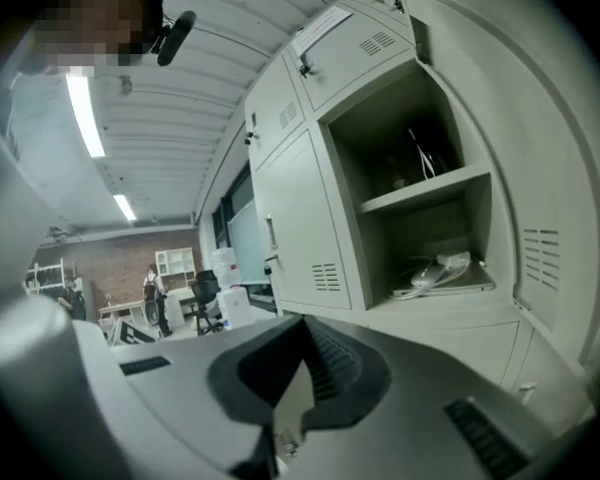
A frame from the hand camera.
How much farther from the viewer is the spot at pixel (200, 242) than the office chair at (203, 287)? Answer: By about 1.73 meters.
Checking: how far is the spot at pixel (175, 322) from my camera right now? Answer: Roughly 2.96 meters.
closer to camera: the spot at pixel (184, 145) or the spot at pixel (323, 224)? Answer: The spot at pixel (323, 224), by the look of it.
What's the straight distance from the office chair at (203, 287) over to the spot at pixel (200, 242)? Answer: I'd say 2.26 meters.
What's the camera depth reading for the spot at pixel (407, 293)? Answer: It's 0.26 meters away.
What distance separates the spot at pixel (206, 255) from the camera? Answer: I'd estimate 3.52 meters.
